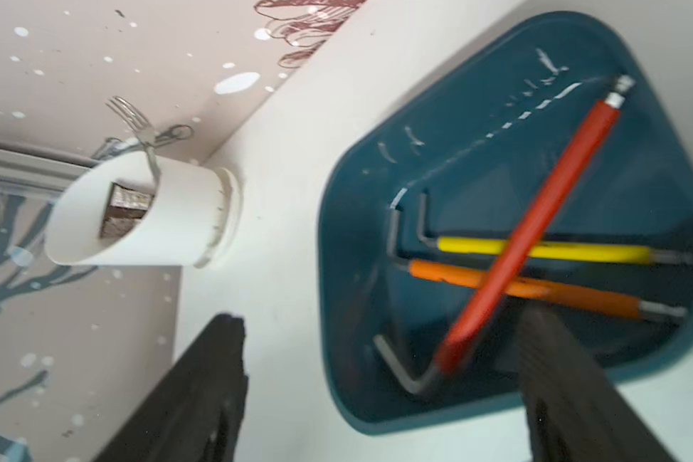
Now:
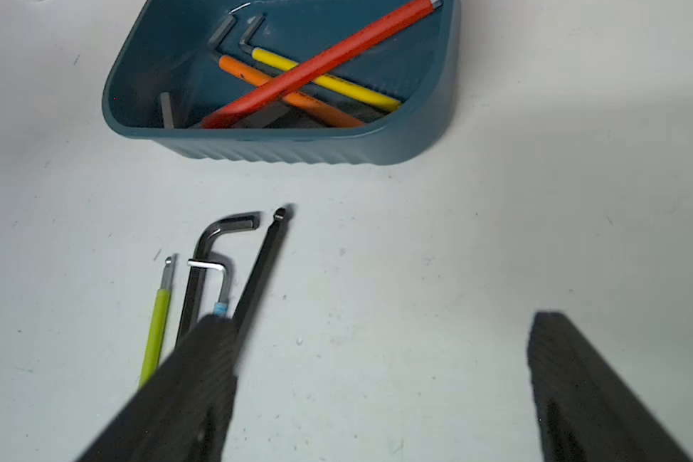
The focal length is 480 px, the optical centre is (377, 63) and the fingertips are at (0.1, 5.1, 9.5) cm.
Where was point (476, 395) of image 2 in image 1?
out of view
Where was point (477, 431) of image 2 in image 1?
out of view
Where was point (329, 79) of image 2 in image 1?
[546, 247]
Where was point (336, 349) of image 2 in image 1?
out of view
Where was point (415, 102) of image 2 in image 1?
out of view
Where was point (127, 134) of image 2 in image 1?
[376, 433]
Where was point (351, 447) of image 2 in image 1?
out of view
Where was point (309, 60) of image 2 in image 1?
[514, 235]
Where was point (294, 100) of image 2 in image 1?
[520, 290]
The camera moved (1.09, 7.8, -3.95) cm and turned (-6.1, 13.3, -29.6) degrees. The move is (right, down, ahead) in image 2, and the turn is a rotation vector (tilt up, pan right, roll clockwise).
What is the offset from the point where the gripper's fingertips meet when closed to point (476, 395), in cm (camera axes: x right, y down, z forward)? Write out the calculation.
Same point in image 1: out of view, so can't triangulate
Depth by eye ≈ 22.2 cm
Right of the camera ≈ 4.6 cm
Down from the camera ≈ 14.4 cm
From the fingertips = (right, down, depth) - fingertips = (4.6, 14.4, 22.2) - (0.1, 5.1, 9.5) = (4.5, 9.3, 12.7) cm
Would the fingertips close on that exact spot? no
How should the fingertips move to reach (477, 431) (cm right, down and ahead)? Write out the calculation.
Same point in image 1: out of view, so can't triangulate
Depth by eye ≈ 21.5 cm
Right of the camera ≈ 4.5 cm
Down from the camera ≈ 15.4 cm
From the fingertips = (right, down, depth) - fingertips = (4.5, 15.4, 21.5) - (0.1, 5.1, 9.5) = (4.4, 10.3, 12.0) cm
Would the fingertips close on that exact spot? no
